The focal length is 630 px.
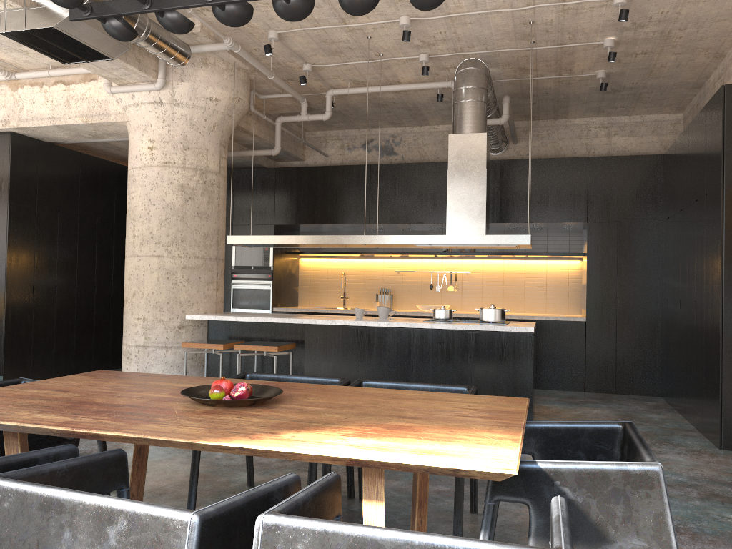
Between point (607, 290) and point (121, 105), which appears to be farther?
point (607, 290)

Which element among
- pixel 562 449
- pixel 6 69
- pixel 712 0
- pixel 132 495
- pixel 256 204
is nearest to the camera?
pixel 562 449

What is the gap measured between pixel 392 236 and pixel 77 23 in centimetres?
321

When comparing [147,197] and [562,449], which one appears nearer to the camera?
[562,449]

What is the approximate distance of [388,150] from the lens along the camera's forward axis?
392 inches

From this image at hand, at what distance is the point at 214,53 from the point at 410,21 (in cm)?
209

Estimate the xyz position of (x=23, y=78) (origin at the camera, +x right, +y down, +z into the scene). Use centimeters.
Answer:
(-386, -220, 714)

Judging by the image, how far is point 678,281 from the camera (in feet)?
22.6

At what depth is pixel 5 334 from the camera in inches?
291

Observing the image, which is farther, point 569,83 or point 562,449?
point 569,83

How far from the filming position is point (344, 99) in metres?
8.50

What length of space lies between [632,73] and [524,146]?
226 cm

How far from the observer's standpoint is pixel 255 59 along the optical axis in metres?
6.53

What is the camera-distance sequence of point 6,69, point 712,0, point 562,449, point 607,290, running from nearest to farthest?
point 562,449, point 712,0, point 6,69, point 607,290

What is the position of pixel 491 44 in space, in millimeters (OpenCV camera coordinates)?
(1289, -2361, 6513)

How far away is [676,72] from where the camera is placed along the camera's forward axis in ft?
23.7

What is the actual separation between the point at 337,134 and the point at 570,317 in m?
4.65

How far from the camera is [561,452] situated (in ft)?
8.72

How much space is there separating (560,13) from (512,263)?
425 centimetres

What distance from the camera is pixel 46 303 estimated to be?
7993 mm

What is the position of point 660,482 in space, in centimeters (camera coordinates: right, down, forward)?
(91, 64, 195)

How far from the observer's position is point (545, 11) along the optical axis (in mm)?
5709

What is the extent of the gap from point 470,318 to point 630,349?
79.8 inches
